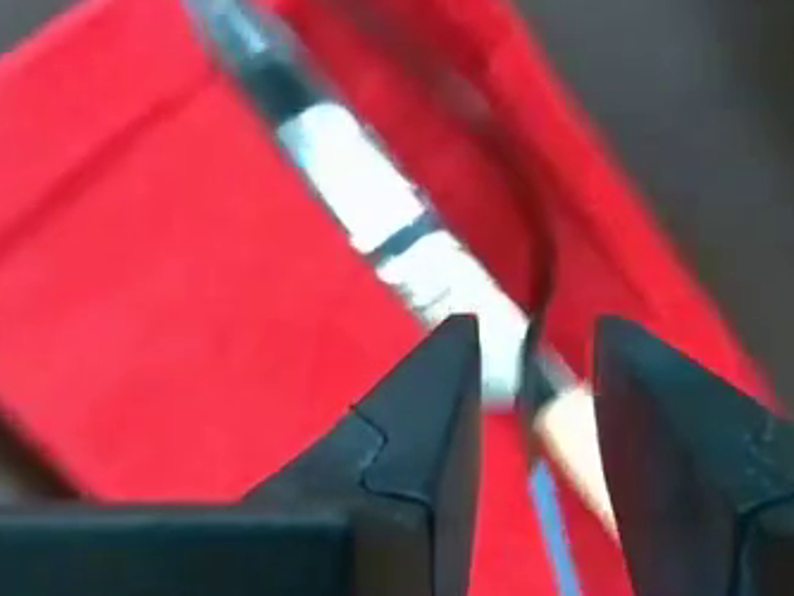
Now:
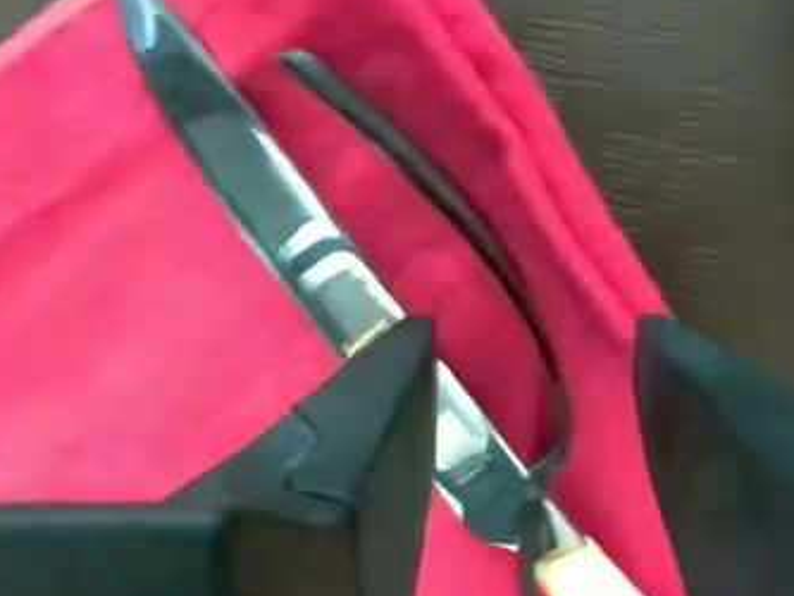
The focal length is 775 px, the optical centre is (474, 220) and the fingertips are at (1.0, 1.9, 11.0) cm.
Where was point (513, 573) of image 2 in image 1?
[517, 429]
